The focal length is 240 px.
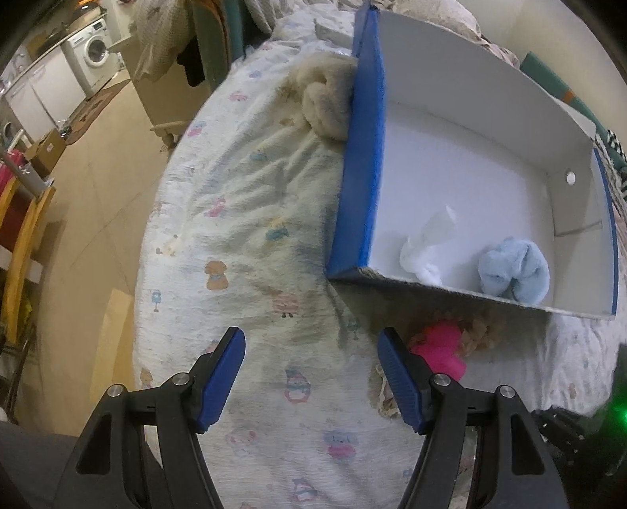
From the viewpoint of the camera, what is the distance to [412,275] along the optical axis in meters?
0.206

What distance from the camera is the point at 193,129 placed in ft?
0.815

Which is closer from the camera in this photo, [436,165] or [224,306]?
[224,306]

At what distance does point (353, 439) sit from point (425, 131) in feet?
1.029

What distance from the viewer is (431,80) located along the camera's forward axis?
0.187 m

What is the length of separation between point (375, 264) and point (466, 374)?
0.140 m

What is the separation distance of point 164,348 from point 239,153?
0.203 m

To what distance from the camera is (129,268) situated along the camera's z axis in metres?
0.674

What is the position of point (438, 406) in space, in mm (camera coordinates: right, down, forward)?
(40, 48, 59)

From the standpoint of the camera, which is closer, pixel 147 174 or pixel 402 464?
pixel 402 464

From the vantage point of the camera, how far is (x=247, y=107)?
0.256 meters

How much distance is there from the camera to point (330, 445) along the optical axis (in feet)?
0.468

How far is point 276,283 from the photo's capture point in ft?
0.631

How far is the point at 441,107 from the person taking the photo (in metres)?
0.222

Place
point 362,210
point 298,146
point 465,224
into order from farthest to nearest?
point 298,146 > point 465,224 > point 362,210

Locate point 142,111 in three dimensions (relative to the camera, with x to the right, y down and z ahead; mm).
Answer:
(-993, -855, 983)

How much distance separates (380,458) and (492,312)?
151 mm

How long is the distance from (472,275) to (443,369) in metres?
0.115

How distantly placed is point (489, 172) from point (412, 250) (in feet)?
0.563

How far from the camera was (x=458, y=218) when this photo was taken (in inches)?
8.60

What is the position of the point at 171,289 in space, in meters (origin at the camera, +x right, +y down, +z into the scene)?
(-0.118, 0.028, 0.178)

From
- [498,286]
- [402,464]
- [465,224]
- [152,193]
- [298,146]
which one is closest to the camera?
[402,464]

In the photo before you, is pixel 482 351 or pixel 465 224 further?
pixel 465 224
